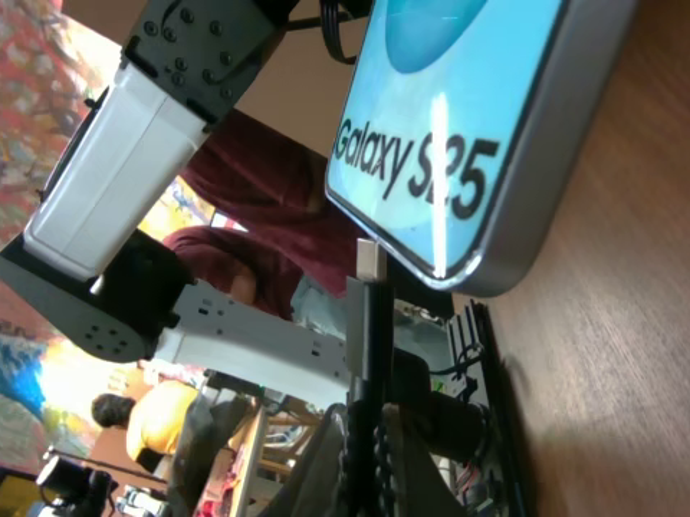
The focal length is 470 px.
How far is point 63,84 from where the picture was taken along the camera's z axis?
220.8 centimetres

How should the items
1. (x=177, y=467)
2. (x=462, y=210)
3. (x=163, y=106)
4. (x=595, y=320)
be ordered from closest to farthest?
(x=462, y=210)
(x=163, y=106)
(x=595, y=320)
(x=177, y=467)

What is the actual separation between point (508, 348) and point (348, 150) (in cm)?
51.1

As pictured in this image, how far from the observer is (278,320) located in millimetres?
423

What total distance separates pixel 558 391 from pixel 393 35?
446 millimetres

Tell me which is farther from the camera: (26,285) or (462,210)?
(26,285)

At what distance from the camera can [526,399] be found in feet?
1.583

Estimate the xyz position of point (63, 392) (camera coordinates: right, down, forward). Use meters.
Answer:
(-1.952, 0.936, 3.321)

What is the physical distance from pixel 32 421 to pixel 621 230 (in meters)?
4.181

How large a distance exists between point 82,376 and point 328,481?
12.202ft

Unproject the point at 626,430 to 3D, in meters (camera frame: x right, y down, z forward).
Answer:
(0.226, 0.138, 0.362)

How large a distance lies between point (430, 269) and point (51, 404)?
4.075 metres

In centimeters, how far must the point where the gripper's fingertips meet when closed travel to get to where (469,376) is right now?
48.6

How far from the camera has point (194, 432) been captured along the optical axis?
1.543 meters

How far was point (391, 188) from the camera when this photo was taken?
7.0cm

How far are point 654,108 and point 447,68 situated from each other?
547mm

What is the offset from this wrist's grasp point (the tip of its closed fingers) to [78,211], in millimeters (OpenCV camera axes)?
(-177, -65, 216)

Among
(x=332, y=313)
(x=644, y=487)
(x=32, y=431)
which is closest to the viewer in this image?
(x=644, y=487)

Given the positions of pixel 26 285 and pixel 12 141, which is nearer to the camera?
pixel 26 285

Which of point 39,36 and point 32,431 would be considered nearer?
point 39,36

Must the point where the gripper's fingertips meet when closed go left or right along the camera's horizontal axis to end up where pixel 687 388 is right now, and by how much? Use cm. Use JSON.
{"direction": "right", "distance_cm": 24.8}

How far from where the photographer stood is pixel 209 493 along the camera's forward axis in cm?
149.0

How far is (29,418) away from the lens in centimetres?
349.7

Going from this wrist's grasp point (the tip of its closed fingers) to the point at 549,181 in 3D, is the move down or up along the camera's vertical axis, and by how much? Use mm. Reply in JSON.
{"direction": "up", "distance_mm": 42}

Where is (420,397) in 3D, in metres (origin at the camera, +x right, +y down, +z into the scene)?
(0.073, 0.133, 0.444)

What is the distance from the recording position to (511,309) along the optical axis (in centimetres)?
57.5

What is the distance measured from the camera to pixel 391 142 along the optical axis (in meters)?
0.075
